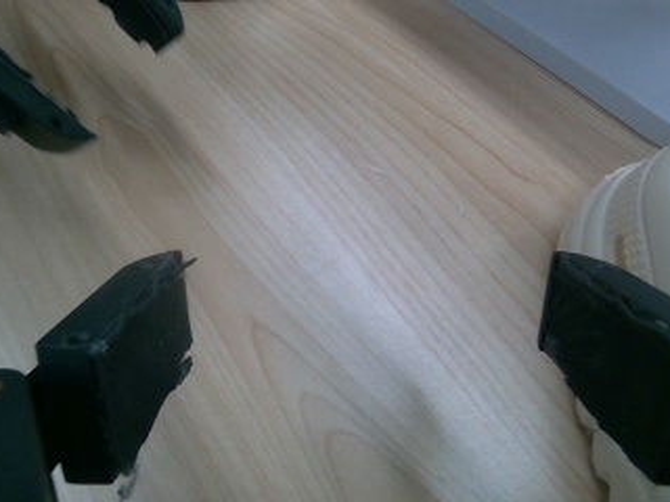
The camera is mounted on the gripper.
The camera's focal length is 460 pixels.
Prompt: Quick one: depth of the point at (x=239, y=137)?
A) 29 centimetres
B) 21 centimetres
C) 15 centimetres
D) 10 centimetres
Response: B

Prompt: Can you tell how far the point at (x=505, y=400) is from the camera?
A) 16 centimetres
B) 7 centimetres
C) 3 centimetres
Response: A

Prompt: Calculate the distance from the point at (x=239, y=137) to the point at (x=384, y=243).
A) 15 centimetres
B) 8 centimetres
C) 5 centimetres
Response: B

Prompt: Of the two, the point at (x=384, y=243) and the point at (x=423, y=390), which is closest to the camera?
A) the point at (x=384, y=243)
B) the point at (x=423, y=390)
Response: B

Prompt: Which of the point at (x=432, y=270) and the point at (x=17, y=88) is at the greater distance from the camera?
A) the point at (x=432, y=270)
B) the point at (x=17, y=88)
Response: A

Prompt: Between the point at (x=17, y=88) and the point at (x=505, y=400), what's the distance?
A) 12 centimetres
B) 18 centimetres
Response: B

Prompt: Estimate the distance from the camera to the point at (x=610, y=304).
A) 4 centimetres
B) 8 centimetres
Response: B

